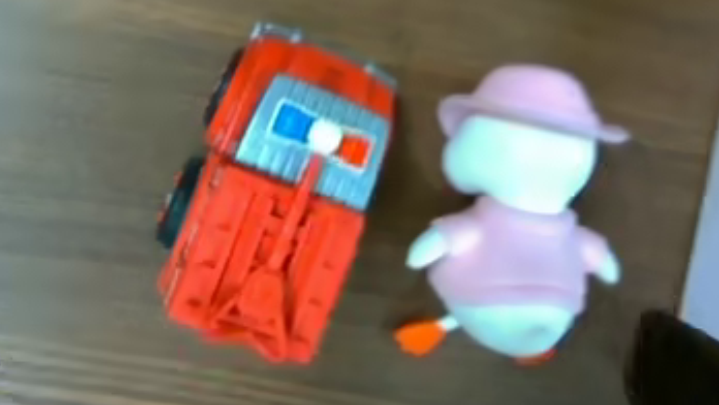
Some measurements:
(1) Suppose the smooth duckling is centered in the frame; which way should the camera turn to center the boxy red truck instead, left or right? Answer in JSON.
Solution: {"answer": "left"}
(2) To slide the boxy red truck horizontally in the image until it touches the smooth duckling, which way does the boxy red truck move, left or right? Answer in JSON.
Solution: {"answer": "right"}
